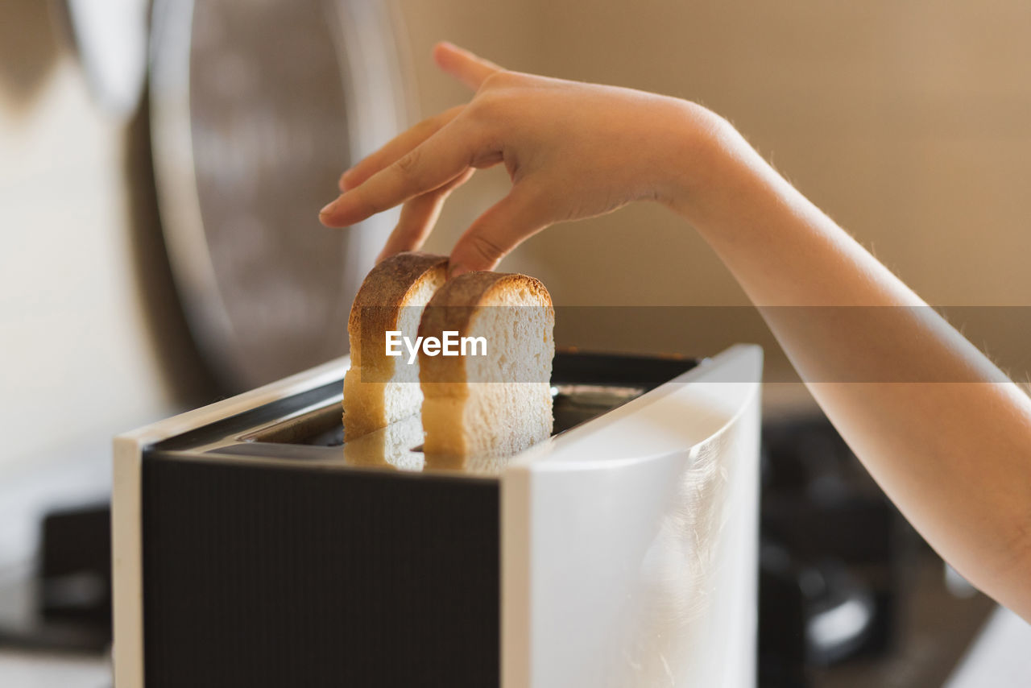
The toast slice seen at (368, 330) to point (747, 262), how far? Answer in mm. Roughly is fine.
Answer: That's roughly 177 mm.
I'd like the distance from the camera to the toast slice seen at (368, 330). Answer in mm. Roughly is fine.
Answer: It's about 606 mm away.
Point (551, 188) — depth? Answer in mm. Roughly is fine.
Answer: I'd estimate 631 mm.
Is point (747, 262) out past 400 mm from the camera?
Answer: yes
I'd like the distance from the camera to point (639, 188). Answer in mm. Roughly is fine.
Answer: That's 645 mm.
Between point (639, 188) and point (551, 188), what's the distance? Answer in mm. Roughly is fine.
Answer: 42 mm
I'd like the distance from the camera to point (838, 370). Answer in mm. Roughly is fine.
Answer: About 671 mm.
